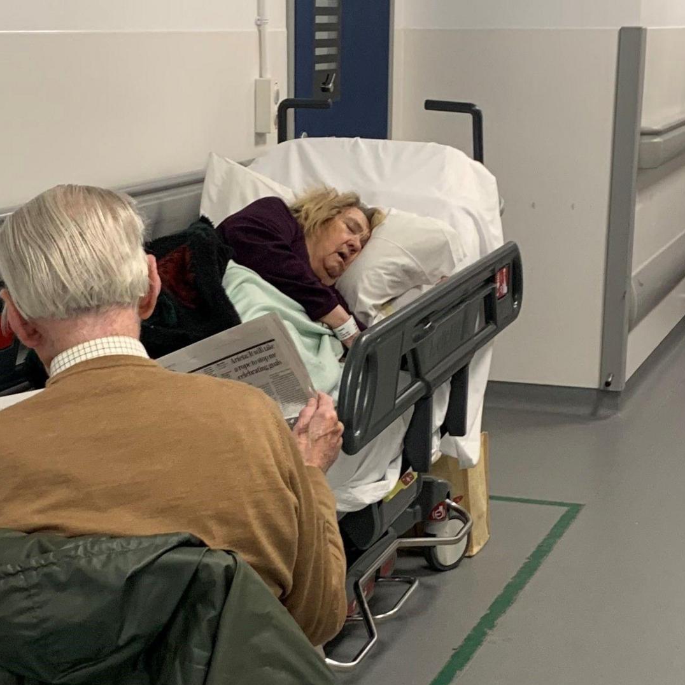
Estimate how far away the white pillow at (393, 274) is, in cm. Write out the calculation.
Edges: (344, 299), (454, 229)
Physical span ≈ 30.6 cm
Span in the image = √((454 - 344)² + (299 - 229)²) = 130 px
Focal length ≈ 1410 px
Depth = focal length × physical span / span in the image = 1410 × 30.6 / 130 = 331.9 cm
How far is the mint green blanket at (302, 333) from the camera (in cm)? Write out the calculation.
Edges: (224, 271), (341, 376)
Physical span ≈ 35.0 cm
Span in the image = √((341 - 224)² + (376 - 271)²) = 157 px
Depth = focal length × physical span / span in the image = 1410 × 35.0 / 157 = 314.3 cm
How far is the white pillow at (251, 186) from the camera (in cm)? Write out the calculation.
Edges: (200, 195), (295, 195)
Physical span ≈ 23.6 cm
Span in the image = 295 - 200 = 95 px
Depth = focal length × physical span / span in the image = 1410 × 23.6 / 95 = 350.3 cm
